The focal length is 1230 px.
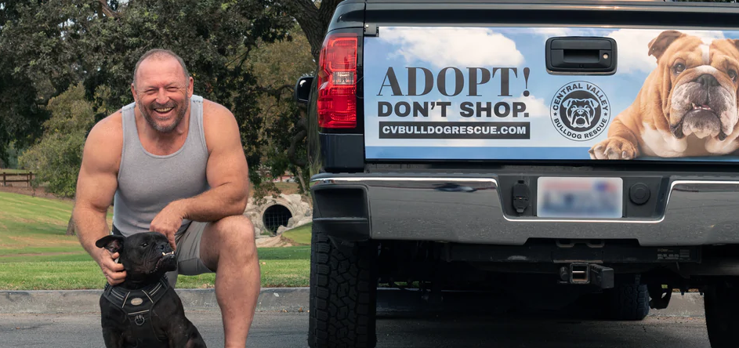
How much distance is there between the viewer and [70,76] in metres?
19.8

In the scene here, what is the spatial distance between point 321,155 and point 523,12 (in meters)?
1.11

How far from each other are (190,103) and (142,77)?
0.87 feet

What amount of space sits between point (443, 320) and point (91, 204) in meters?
3.95

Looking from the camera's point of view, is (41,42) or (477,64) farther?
(41,42)

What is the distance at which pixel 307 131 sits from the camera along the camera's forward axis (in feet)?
22.4

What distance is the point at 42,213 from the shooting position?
61.3 metres

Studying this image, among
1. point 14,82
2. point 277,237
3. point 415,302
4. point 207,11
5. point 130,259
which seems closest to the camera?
point 130,259

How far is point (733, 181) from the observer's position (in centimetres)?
519

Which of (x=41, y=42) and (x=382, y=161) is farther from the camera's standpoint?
(x=41, y=42)

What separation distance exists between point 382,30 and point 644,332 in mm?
3765

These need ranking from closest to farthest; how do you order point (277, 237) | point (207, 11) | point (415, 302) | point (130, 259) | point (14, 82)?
point (130, 259) → point (415, 302) → point (207, 11) → point (14, 82) → point (277, 237)

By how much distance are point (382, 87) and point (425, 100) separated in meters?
0.20

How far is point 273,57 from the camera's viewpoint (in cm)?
4336

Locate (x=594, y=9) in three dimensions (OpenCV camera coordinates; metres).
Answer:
(1.00, -0.73, 5.40)

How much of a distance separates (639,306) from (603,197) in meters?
3.64

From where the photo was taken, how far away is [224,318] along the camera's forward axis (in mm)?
5508

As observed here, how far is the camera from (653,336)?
800cm

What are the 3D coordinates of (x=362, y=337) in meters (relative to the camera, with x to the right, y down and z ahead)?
(-0.03, 0.84, 6.31)

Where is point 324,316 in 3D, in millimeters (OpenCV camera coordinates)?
(-228, 721, 6256)

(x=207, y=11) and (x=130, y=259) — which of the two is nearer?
(x=130, y=259)

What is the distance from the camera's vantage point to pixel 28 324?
8.52 m

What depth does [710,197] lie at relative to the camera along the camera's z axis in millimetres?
5193
